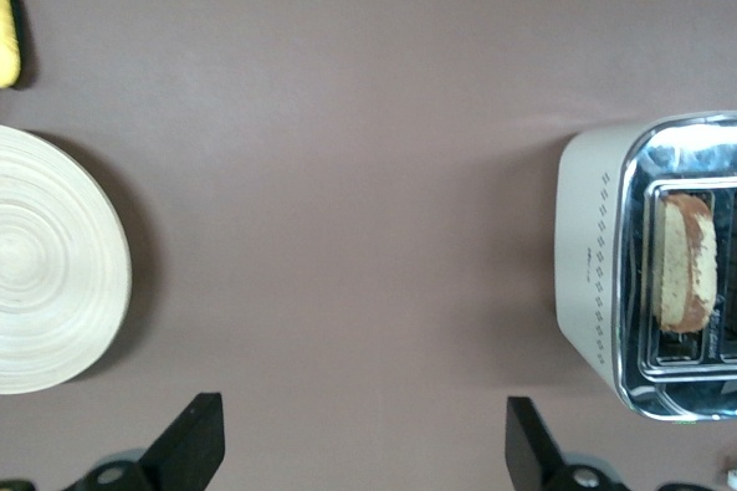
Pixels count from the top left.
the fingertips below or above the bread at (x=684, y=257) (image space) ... below
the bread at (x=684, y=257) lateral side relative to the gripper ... right
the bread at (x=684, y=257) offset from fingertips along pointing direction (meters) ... 0.188
